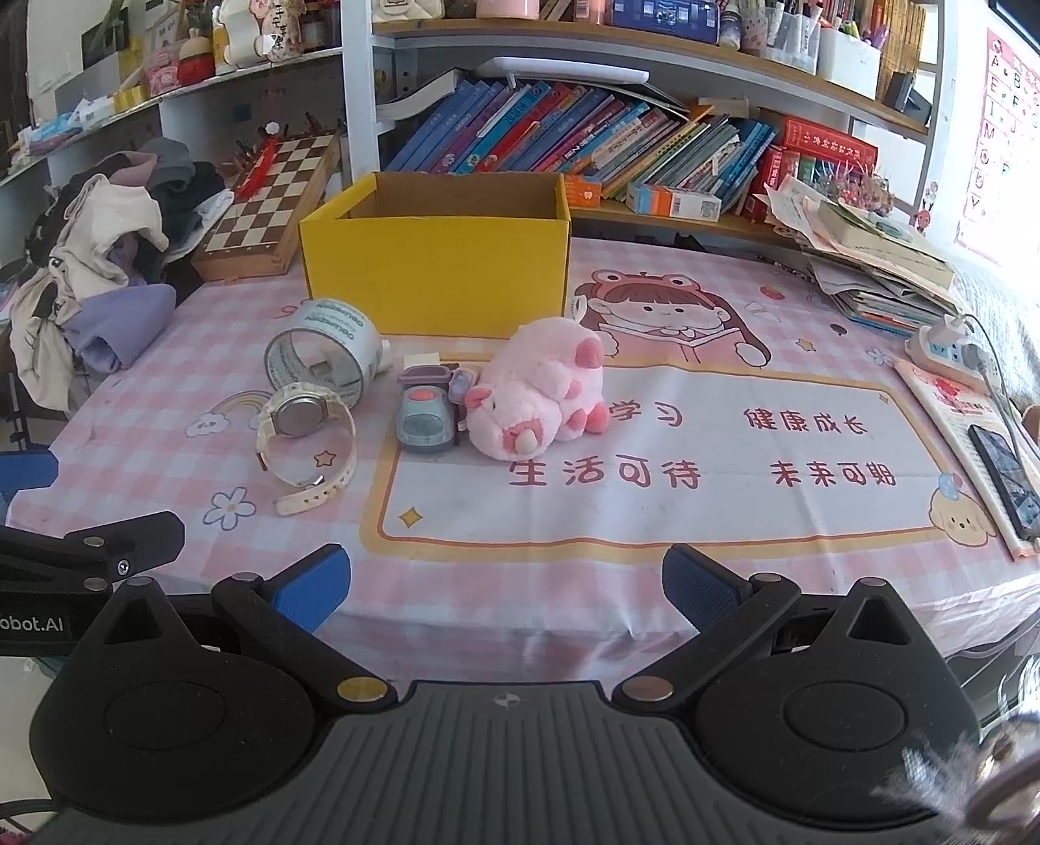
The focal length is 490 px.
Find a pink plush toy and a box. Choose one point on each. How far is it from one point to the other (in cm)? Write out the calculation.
Pink plush toy: pixel (539, 391), depth ≈ 30.2 cm
Box: pixel (456, 256), depth ≈ 38.7 cm
Gap across the image ≈ 13.7 cm
Depth gap = 38.7 − 30.2 = 8.5 cm
Total distance = √(gap across the image² + depth gap²) = √(13.7² + 8.5²) = 16.1 cm
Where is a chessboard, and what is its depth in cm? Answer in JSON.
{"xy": [254, 238], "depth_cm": 53.8}
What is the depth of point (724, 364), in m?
0.425
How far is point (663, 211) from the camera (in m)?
0.652
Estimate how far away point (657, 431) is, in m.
0.351
